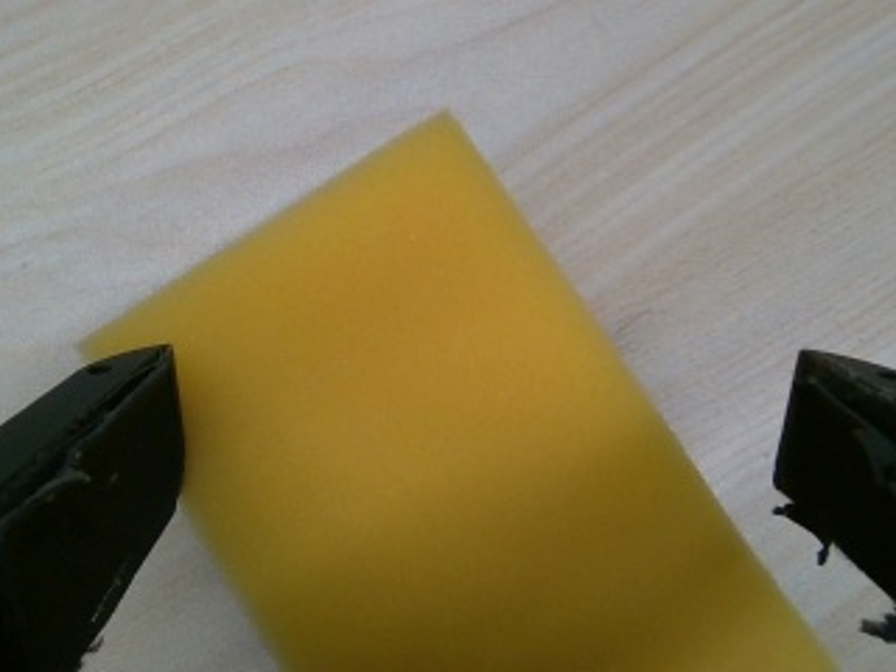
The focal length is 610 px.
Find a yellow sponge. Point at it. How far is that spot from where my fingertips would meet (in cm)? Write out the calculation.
Where the fingertips would meet: at (477, 376), depth ≈ 11.4 cm
Yellow sponge: at (460, 519), depth ≈ 10.7 cm
Ahead = object depth − fingertip depth = 10.7 − 11.4 = -0.7 cm
Right of the fingertips ≈ -0.3 cm
Down from the fingertips ≈ 2.5 cm
Distance = √(ahead² + right² + down²) = √((-0.7)² + (-0.3)² + 2.5²) = 2.6 cm
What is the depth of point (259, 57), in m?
0.134
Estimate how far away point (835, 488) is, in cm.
7.8
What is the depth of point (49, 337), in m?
0.125
